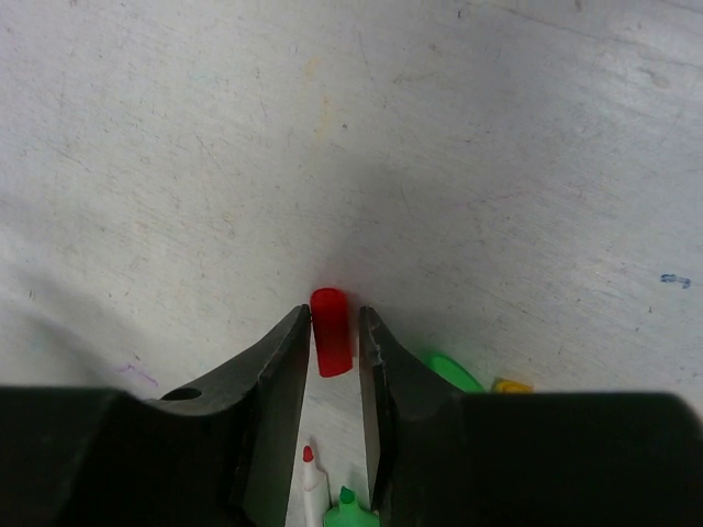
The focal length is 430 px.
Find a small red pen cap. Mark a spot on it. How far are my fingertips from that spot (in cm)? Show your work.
Where the fingertips would meet: at (333, 317), depth: about 14.9 cm
Small red pen cap: at (327, 302), depth: about 14.5 cm
Forward = object depth - fingertip depth = 14.5 - 14.9 = -0.4 cm
Right of the fingertips: about -0.2 cm
Down from the fingertips: about -0.6 cm
Distance = sqrt(forward^2 + right^2 + down^2) = sqrt((-0.4)^2 + (-0.2)^2 + (-0.6)^2) = 0.7 cm
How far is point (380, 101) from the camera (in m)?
0.116
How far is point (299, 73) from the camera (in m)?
0.121
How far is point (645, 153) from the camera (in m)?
0.100
